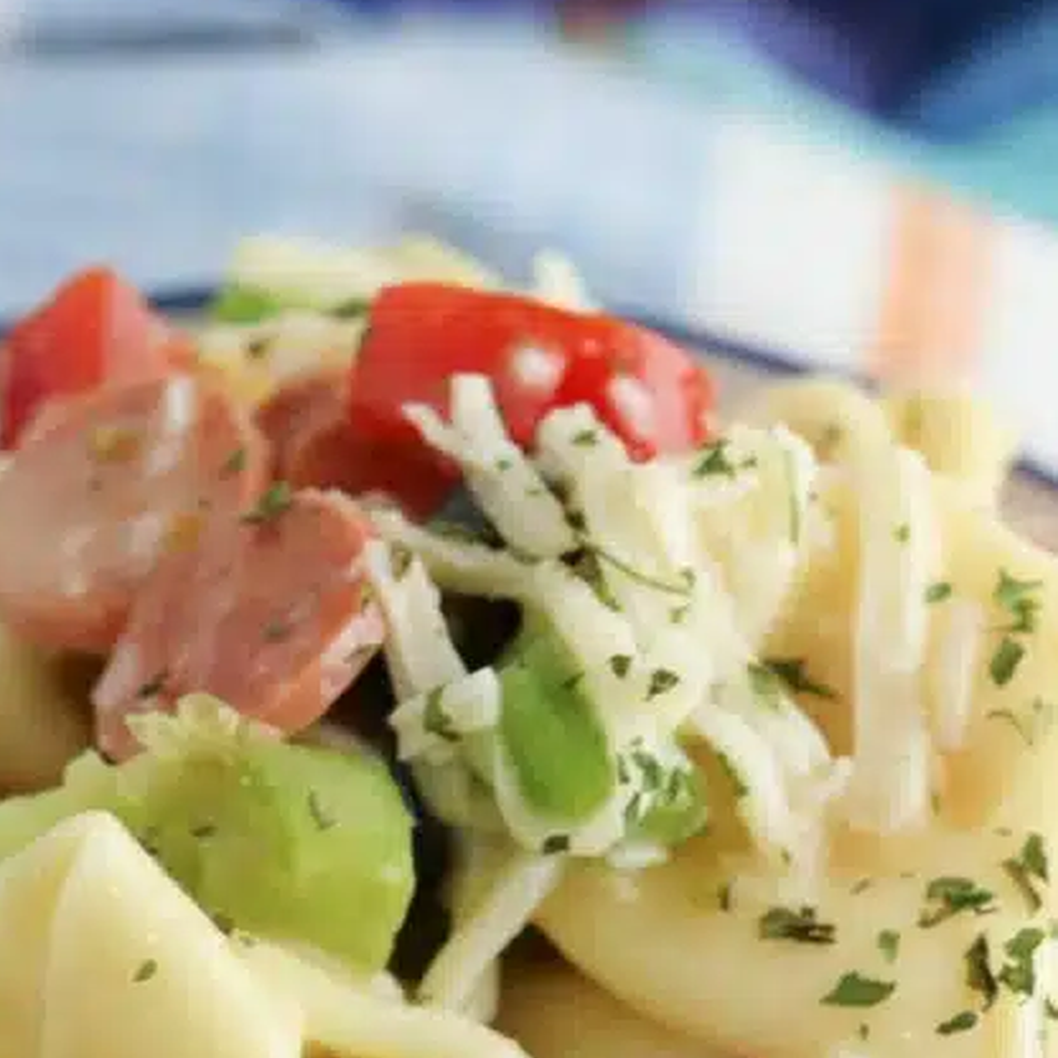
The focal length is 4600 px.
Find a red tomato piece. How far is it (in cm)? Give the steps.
Pixel: (525, 370)
Edges: (362, 344), (713, 392)
Size in the image = √((713 - 362)² + (392 - 344)²) = 354 px
Physical size ≈ 2.1 cm
Depth = focal length · physical size / size in the image = 4600 · 2.1 / 354 = 27.3 cm
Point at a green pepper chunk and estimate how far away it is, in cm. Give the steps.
Pixel: (250, 832)
Edges: (3, 802), (410, 868)
Size in the image = √((410 - 3)² + (868 - 802)²) = 412 px
Physical size ≈ 2.3 cm
Depth = focal length · physical size / size in the image = 4600 · 2.3 / 412 = 25.7 cm
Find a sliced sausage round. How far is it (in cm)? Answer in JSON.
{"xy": [110, 502], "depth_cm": 27.2}
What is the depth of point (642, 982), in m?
0.26
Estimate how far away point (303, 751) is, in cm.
25.5
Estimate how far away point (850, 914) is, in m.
0.26
